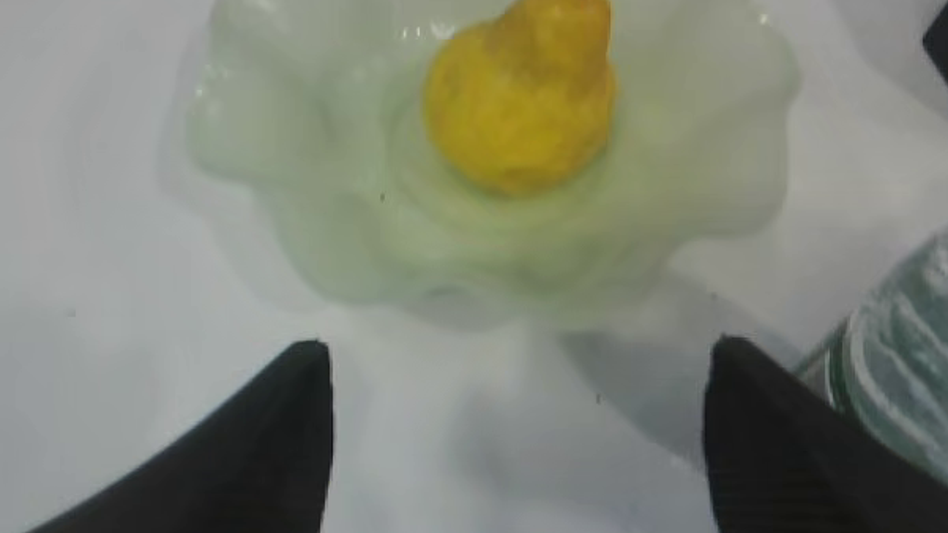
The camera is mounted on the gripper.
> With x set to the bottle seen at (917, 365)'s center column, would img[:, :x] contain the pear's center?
yes
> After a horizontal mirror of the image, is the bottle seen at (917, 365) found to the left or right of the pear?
left
